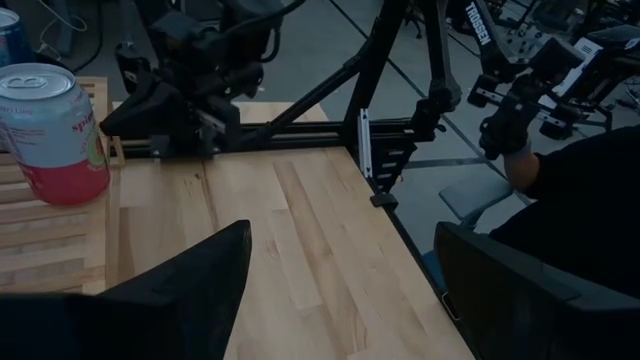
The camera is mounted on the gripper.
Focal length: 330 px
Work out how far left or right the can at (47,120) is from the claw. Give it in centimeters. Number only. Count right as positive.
-23.0
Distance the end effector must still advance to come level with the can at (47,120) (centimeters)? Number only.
16.0
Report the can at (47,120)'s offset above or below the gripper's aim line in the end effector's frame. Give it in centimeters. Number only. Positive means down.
-1.5
